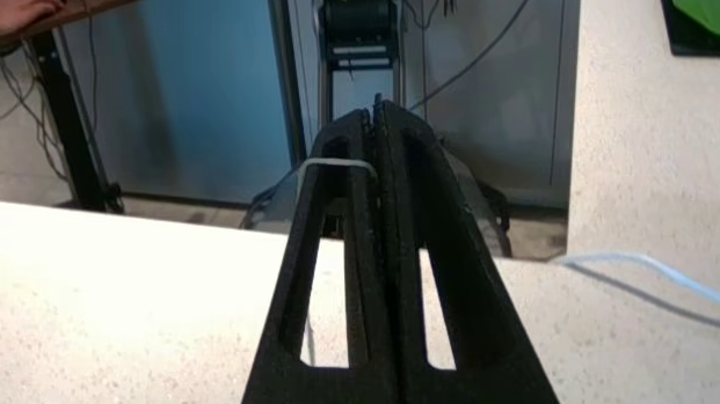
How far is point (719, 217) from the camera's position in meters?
0.597

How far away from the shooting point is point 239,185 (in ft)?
6.273

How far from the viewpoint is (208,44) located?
5.534ft

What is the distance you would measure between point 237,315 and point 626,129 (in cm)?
40.5

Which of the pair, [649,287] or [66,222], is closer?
[649,287]

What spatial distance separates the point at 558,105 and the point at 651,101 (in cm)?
85.0

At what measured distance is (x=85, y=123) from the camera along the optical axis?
1630 millimetres

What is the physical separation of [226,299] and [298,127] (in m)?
1.228

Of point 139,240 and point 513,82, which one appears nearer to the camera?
point 139,240

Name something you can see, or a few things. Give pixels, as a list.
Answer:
- thread (325,162)

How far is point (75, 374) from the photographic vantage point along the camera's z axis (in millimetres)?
517

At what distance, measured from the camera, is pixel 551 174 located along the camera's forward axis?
1.681 meters

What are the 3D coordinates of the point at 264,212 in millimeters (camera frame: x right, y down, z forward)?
(-210, 21, 1623)

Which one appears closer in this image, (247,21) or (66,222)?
(66,222)

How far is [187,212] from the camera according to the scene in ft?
6.460

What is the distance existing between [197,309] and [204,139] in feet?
4.383

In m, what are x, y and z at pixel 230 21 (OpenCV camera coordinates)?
(-0.294, -0.407, 1.644)

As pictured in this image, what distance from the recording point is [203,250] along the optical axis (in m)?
0.616
